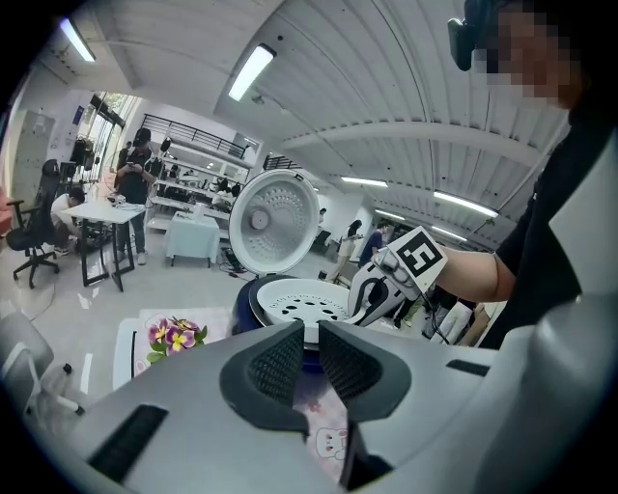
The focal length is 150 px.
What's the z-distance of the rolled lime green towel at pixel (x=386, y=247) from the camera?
not in this picture

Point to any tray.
(x=304, y=300)

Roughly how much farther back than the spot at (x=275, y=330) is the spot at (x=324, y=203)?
roughly 16.3 feet

